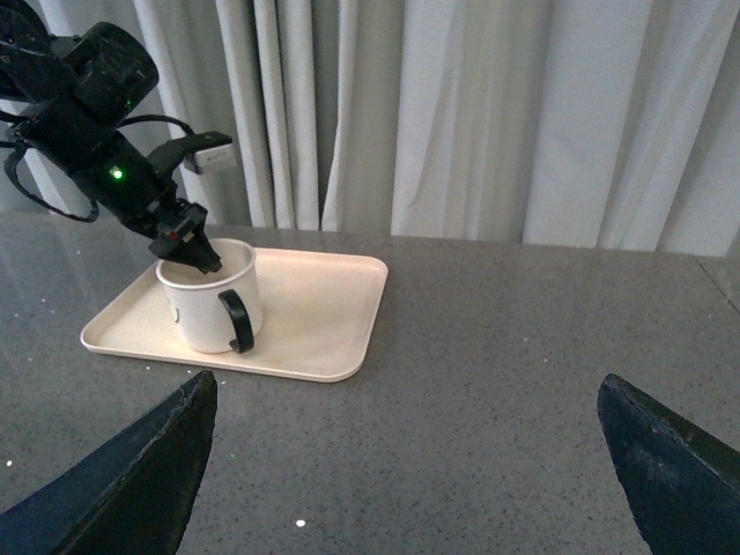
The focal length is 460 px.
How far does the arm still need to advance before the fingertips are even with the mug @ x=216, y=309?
278 mm.
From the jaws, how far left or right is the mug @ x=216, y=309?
151 mm left.
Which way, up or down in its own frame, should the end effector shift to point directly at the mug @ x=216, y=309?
Down.
